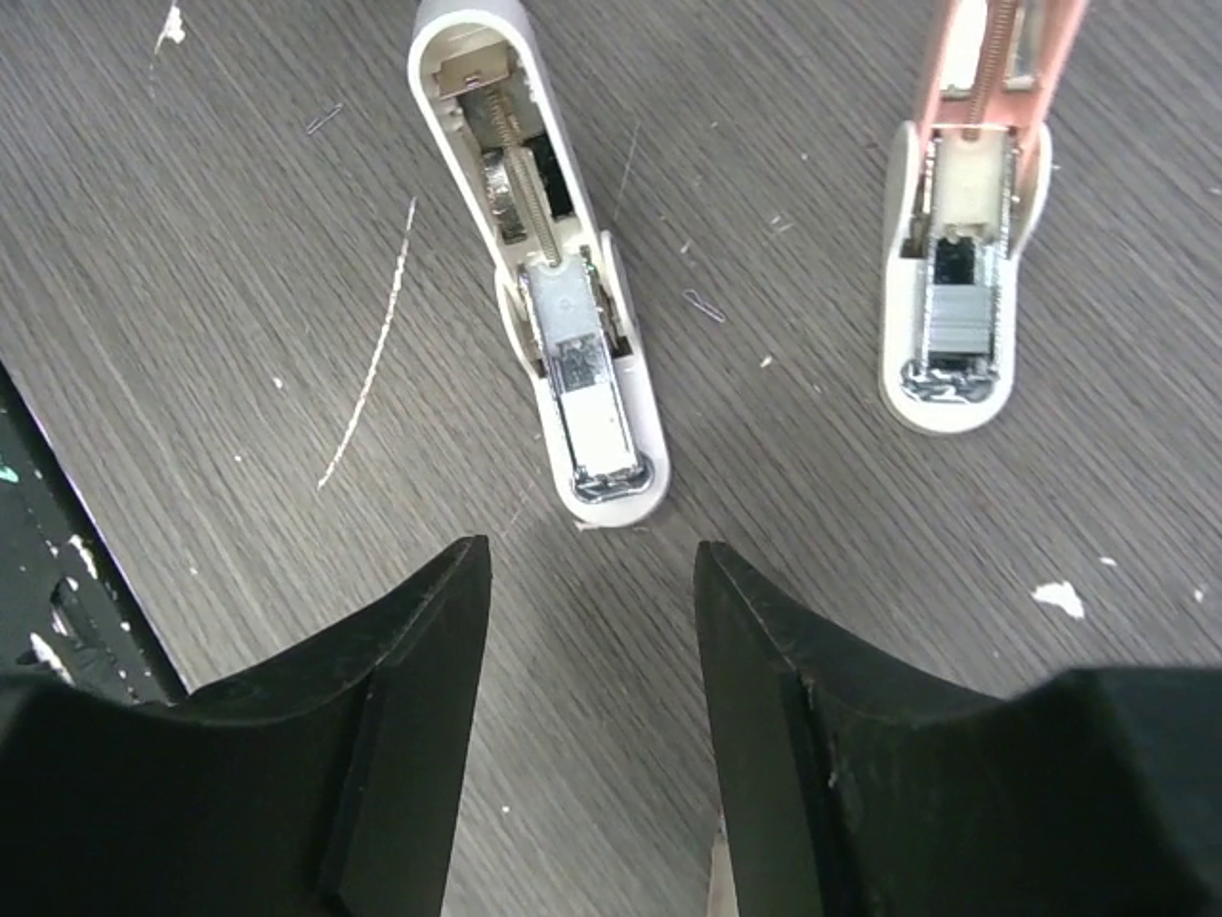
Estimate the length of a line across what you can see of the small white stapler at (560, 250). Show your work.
Physical size ≈ 2.7 cm
Edge pixels: (495, 274), (610, 233)
Size in pixels = sqrt((610 - 495)^2 + (274 - 233)^2) = 122 px
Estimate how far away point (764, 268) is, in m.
0.180
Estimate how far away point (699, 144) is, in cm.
18.5
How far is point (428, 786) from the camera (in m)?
0.100
